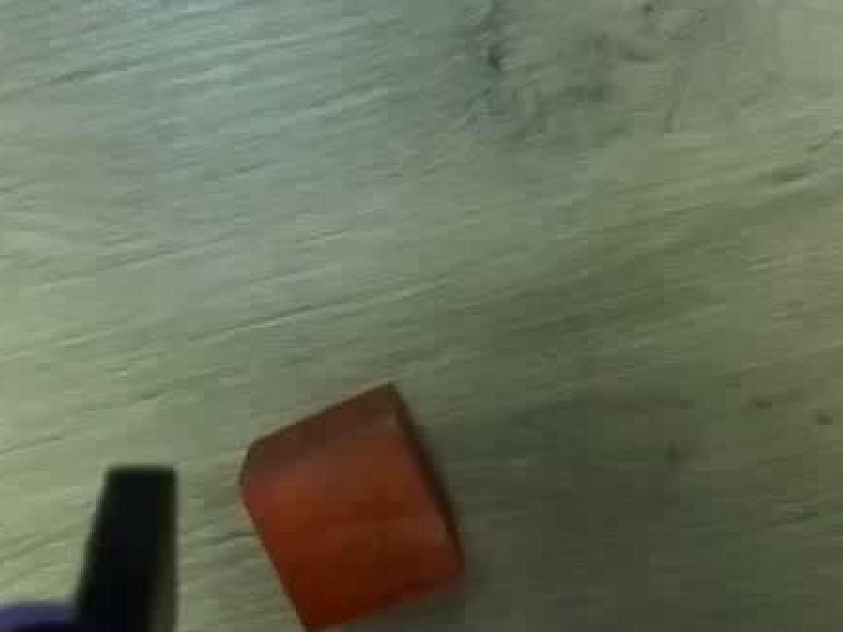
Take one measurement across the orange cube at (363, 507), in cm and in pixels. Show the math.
Actual size ≈ 4.2 cm
Edges: (266, 552), (439, 474)
Apparent size = √((439 − 266)² + (552 − 474)²) = 190 px
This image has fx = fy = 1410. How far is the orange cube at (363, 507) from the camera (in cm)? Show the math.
Depth = focal length × actual size ÷ apparent size = 1410 × 4.2 ÷ 190 = 31.2 cm
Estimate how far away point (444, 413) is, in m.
0.344
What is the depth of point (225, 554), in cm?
35.4
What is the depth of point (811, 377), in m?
0.335
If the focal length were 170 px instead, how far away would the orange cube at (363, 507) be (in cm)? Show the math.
Depth = focal length × actual size ÷ apparent size = 170 × 4.2 ÷ 190 = 3.8 cm
